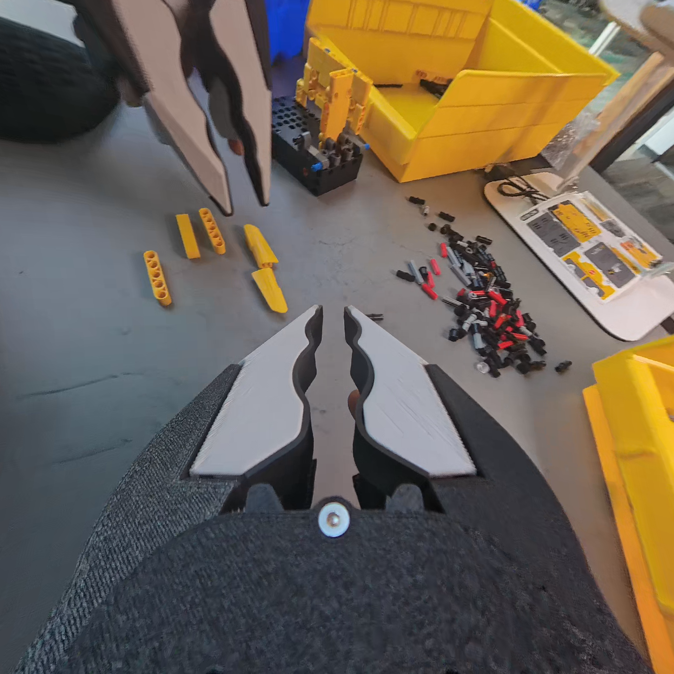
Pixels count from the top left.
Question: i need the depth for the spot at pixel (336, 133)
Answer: 24.3 cm

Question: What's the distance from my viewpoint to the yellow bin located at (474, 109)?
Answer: 25.3 cm

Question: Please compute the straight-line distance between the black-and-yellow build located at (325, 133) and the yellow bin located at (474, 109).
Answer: 13.8 cm

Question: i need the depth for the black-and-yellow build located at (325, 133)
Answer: 23.5 cm

